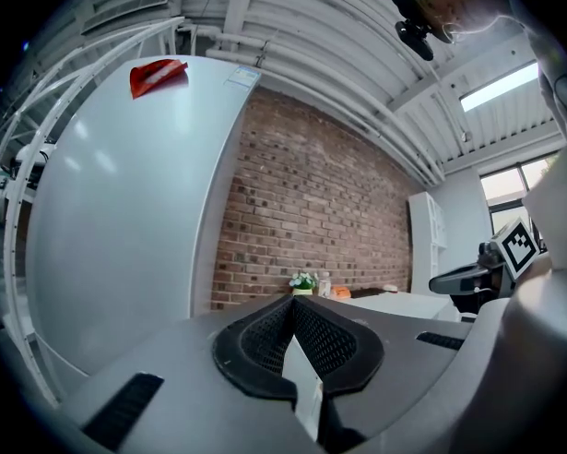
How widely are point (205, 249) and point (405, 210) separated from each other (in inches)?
87.03

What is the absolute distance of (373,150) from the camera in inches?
57.40

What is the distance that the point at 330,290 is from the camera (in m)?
0.91

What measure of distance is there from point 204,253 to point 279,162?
87.4cm

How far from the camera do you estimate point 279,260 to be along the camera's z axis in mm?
863

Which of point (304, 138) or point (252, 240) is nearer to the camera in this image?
point (252, 240)

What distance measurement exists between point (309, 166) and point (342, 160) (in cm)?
42.0

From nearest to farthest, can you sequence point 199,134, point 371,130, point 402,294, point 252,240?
point 199,134 < point 252,240 < point 402,294 < point 371,130

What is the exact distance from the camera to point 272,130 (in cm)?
99.1

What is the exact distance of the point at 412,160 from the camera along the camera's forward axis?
1534 millimetres

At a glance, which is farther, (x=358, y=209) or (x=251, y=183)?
(x=358, y=209)

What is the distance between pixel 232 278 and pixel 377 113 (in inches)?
96.84

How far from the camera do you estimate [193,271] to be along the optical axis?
0.634ft

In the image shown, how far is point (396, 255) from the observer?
130.7 centimetres

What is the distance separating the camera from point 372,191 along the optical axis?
4.240ft

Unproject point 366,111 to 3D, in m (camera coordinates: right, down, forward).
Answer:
(0.862, -1.231, 1.081)

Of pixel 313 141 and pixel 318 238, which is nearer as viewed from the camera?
pixel 318 238

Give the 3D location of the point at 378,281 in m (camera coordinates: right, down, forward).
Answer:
(0.918, 0.538, 1.143)

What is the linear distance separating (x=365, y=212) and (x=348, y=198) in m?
0.24

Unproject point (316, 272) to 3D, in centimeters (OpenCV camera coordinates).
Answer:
(23.1, 32.1, 93.7)

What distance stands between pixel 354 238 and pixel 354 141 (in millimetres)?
1121

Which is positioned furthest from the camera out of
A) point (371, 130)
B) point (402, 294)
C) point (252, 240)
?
point (371, 130)

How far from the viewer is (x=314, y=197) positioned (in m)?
1.02
